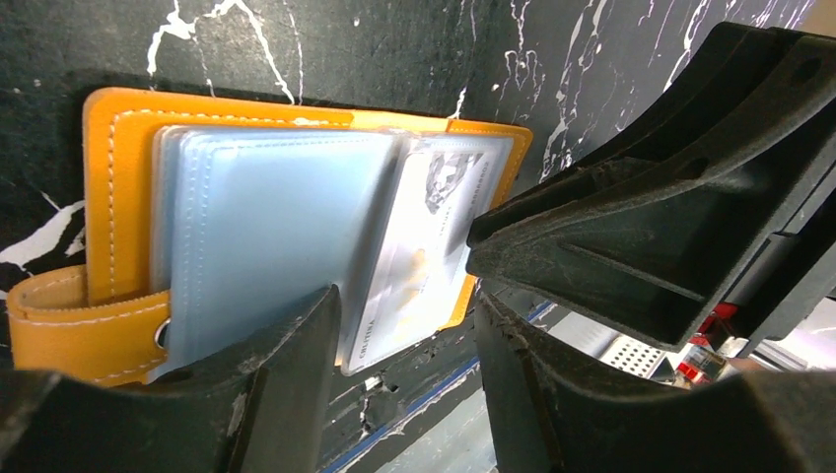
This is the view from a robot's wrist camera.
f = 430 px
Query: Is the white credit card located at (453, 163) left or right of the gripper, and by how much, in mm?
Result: 17 mm to the right
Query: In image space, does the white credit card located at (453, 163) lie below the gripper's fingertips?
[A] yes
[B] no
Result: [B] no
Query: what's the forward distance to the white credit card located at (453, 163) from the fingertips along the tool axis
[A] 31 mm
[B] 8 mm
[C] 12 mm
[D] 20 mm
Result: [A] 31 mm
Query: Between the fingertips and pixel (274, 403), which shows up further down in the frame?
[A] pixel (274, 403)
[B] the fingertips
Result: [A] pixel (274, 403)
